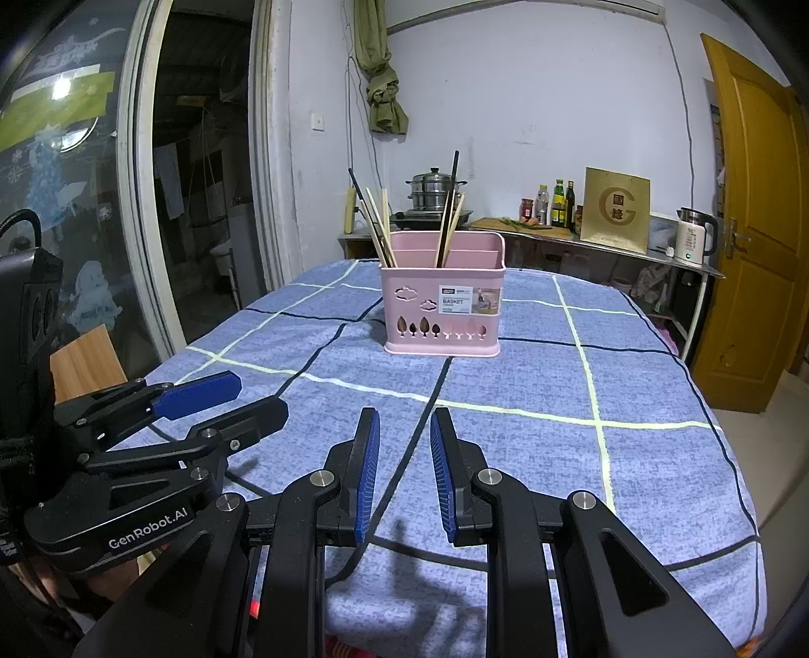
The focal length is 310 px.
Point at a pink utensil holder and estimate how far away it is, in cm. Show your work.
Location: (439, 312)
Edges: (383, 292), (501, 294)
Size in the image = √((501 - 383)² + (294 - 292)²) = 118 px
Real size ≈ 13.7 cm
Depth = focal length × real size / size in the image = 310 × 13.7 / 118 = 36.0 cm
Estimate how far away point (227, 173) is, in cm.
231.0
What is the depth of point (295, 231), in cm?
125.6
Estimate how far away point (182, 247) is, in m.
2.672
